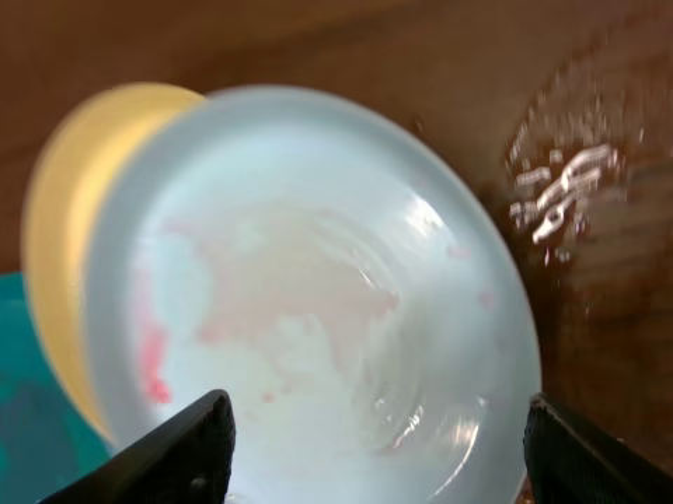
Measured from the camera, the spot at pixel (569, 86) is 17.2 centimetres away.
The spot at pixel (185, 482) and the spot at pixel (60, 445) sit about 28.9 centimetres from each other.
The straight-line distance between the spot at pixel (569, 86) and the spot at pixel (665, 347) is 10.7 centimetres.
The spot at pixel (17, 101) is at a depth of 34.1 centimetres.
From the camera's viewpoint, the closer of the spot at pixel (665, 347) and the spot at pixel (361, 77) is the spot at pixel (665, 347).
Between the spot at pixel (17, 101) and the spot at pixel (642, 345), the distance is 41.1 centimetres.
The distance between the camera and the spot at pixel (60, 445) comes out to 30.8 centimetres.
In this photo, of the spot at pixel (642, 345) and the spot at pixel (185, 482), the more distant one is the spot at pixel (642, 345).
